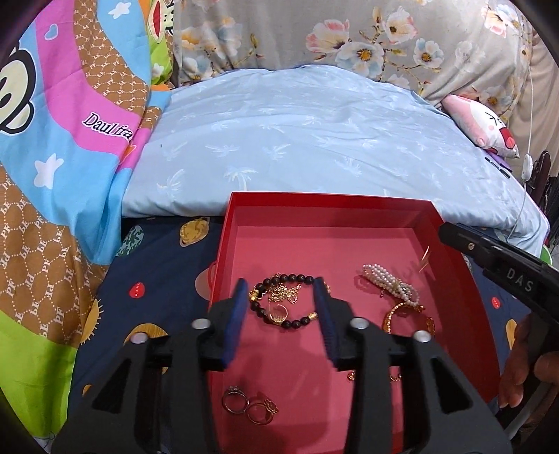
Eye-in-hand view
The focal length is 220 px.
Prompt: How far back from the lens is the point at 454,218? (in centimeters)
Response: I'd say 24.6cm.

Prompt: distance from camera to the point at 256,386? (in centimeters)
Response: The point at 256,386 sits about 13.4cm away.

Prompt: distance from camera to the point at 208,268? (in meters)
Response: 0.206m.

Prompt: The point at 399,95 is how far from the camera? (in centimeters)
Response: It's about 68.3cm away.

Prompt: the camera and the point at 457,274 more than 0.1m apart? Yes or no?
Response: yes

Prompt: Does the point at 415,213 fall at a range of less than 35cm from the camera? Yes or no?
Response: yes

